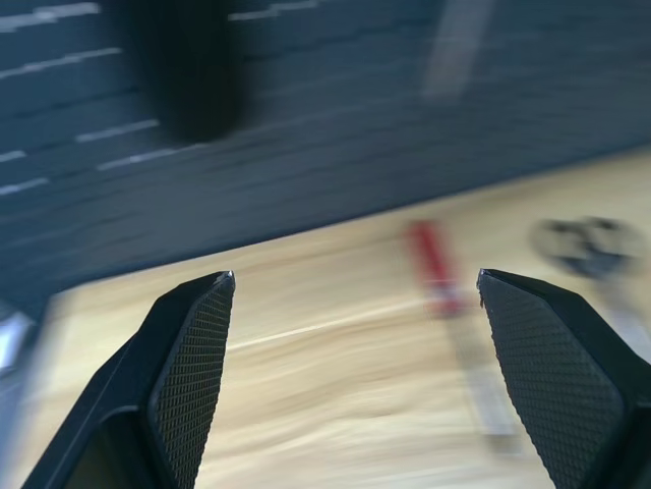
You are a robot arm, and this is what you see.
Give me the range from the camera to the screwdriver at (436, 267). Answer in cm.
Approximately 33.0 cm.

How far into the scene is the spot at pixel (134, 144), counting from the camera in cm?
The spot at pixel (134, 144) sits about 30.6 cm away.

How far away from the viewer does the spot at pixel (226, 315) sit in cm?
About 10.1 cm.

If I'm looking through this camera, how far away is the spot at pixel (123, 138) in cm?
Its depth is about 30.0 cm.

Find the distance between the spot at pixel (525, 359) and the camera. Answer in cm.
It's about 8.4 cm away.

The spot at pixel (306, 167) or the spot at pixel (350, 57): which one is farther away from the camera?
The spot at pixel (306, 167) sits farther back.

